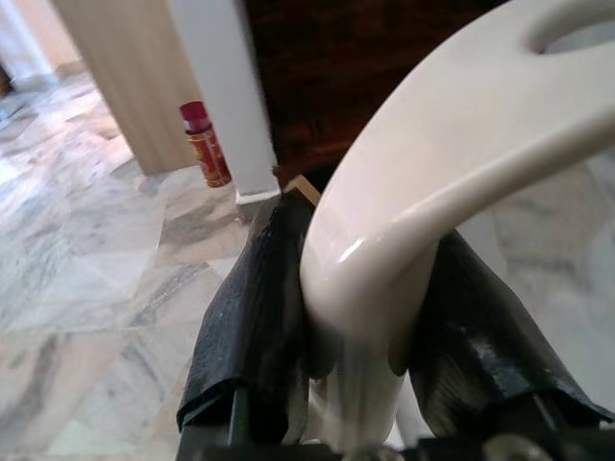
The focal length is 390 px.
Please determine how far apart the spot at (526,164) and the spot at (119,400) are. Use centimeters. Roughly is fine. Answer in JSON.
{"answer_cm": 101}

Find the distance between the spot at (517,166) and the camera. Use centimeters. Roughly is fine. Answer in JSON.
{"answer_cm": 6}

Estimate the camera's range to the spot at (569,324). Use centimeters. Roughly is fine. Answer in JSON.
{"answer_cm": 80}

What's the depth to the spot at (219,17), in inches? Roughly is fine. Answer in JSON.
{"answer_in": 35}

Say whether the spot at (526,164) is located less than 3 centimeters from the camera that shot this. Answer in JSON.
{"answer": false}

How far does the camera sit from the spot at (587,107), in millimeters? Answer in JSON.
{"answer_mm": 61}

